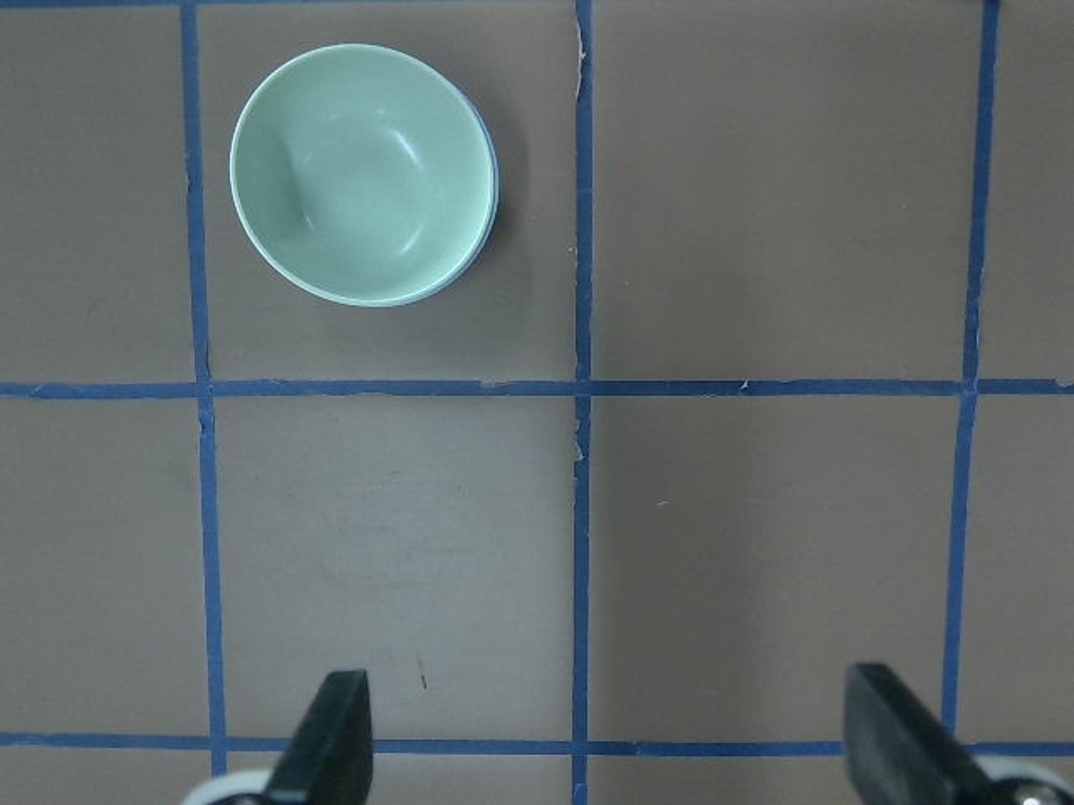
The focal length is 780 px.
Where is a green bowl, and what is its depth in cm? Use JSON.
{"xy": [361, 168], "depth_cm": 46.4}
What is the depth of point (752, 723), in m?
0.509
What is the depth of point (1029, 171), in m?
0.471
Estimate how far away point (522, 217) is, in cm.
48.1
